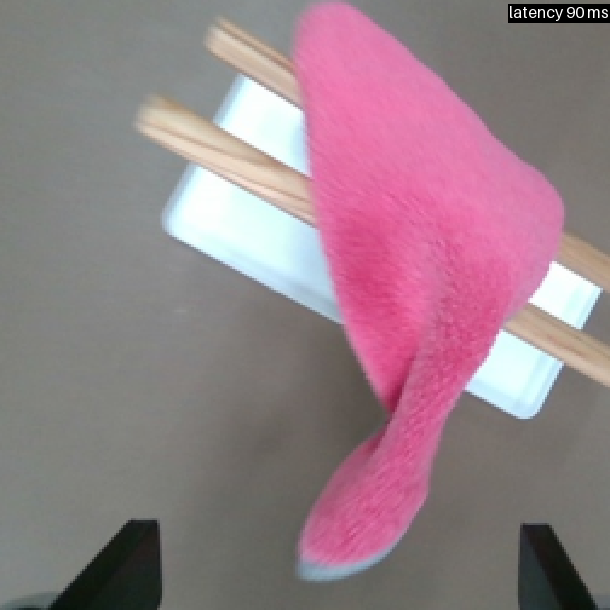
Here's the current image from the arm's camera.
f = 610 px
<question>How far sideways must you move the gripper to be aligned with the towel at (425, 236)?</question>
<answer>For the towel at (425, 236): 2.5 centimeters right.</answer>
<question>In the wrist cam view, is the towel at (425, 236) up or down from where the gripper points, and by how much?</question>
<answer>Moving 8.1 centimeters up aligns it.</answer>
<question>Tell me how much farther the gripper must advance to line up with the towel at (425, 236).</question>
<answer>It's 4.6 centimeters.</answer>
